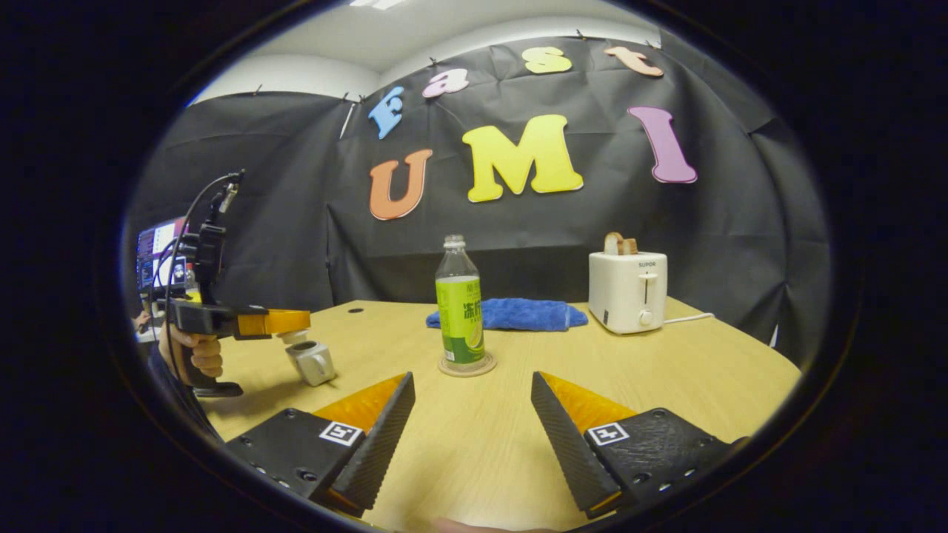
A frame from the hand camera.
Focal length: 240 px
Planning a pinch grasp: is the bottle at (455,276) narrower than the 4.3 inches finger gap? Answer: Yes
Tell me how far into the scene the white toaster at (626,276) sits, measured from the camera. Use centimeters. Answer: 35 centimeters
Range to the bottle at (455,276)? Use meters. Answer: 0.30 meters
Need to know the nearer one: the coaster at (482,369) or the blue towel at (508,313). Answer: The coaster
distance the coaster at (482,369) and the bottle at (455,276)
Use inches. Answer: 6 inches
